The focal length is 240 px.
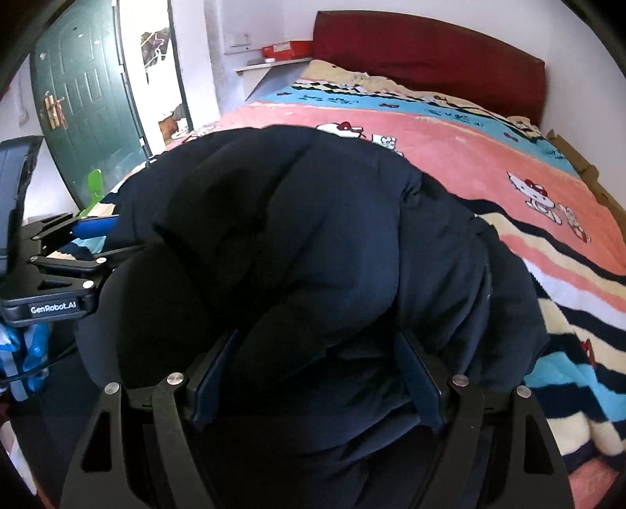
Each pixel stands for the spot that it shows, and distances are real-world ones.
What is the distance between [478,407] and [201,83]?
60.45 inches

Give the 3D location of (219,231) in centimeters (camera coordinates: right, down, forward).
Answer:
(-5.0, -1.8, 11.4)

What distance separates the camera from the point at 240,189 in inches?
4.51

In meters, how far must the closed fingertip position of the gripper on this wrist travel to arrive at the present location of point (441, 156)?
0.546

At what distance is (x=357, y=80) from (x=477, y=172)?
1.038 m

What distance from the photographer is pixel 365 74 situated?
1045mm

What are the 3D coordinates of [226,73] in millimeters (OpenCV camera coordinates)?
(-514, -1076, 947)

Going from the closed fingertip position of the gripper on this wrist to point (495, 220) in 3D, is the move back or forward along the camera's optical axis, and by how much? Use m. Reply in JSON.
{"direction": "forward", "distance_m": 0.187}

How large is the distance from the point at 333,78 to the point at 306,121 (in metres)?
0.779

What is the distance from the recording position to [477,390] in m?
0.060

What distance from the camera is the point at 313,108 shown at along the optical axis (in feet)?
2.373

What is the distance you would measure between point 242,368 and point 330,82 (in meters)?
1.403

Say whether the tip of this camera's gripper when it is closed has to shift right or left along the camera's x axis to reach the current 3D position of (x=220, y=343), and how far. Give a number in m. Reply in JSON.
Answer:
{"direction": "left", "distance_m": 0.043}

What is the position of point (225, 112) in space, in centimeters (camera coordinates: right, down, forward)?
(-53.3, -88.8, 110.9)

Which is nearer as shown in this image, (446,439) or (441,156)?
(446,439)

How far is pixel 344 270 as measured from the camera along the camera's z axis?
0.342ft

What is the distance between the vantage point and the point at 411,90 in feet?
3.434

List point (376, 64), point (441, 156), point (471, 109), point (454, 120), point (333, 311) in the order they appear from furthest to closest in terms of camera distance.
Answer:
point (376, 64) > point (471, 109) > point (454, 120) > point (441, 156) > point (333, 311)

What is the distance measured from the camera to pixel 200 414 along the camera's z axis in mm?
61

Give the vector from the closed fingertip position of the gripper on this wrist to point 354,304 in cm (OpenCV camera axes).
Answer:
(1.5, -2.0, -2.6)

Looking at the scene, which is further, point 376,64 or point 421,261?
point 376,64

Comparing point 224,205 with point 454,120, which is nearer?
point 224,205

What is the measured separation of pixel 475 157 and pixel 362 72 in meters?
1.059

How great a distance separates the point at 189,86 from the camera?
945 millimetres

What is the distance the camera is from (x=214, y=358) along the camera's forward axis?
8.3cm

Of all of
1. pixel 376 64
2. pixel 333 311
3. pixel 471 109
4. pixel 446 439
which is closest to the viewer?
pixel 446 439
